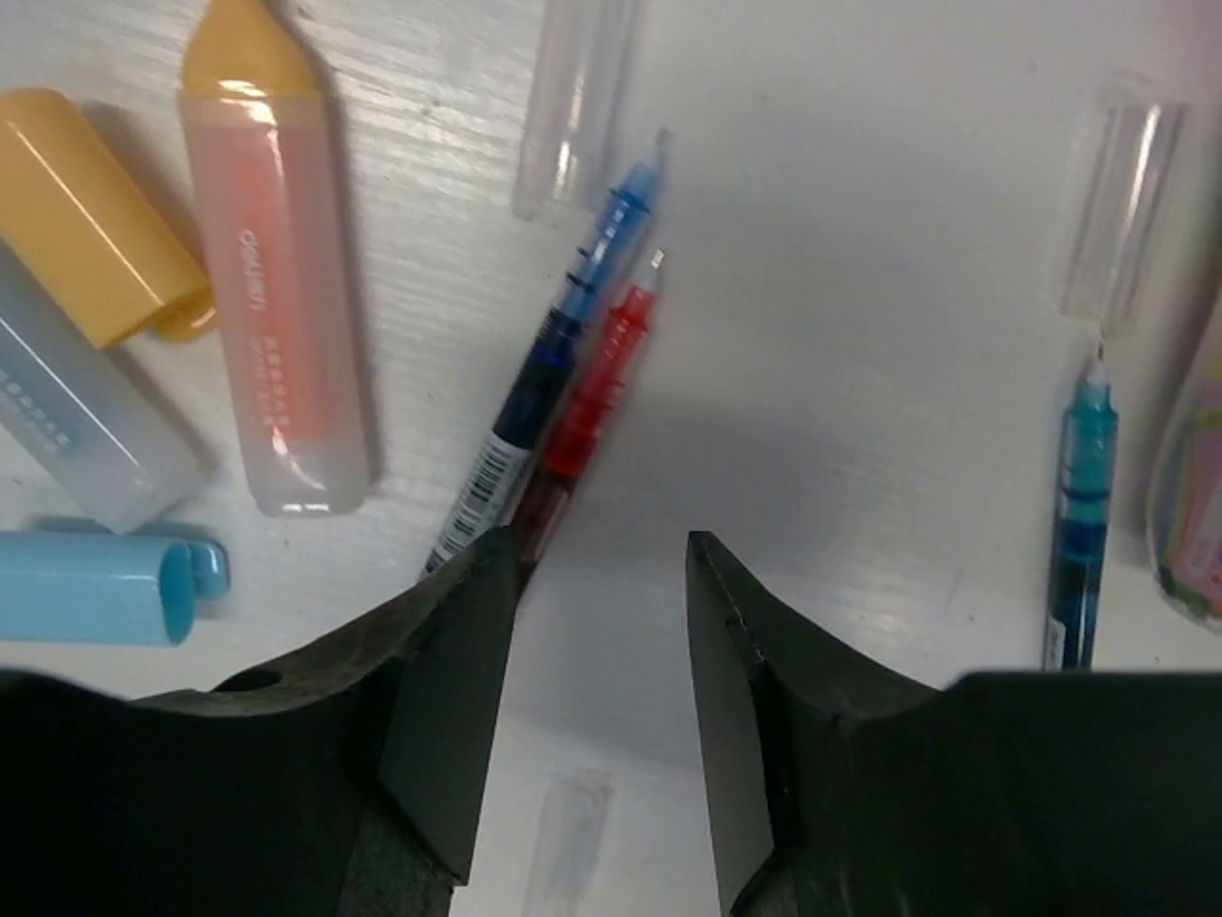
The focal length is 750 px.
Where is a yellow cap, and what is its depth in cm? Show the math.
Location: (96, 213)
Opposite edges: (26, 263), (132, 179)
Span in the image = sqrt((132 - 26)^2 + (263 - 179)^2) = 135 px
Actual span ≈ 2.3 cm
Depth = focal length * actual span / span in the image = 750 * 2.3 / 135 = 12.8 cm
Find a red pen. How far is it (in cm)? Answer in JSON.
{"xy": [602, 373], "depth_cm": 15.0}
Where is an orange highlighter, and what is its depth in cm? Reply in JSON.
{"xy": [277, 287], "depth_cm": 13.4}
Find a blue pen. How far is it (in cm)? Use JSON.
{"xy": [556, 365], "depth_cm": 14.7}
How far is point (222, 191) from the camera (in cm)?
12.8
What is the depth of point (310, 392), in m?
0.142
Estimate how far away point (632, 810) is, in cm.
19.3
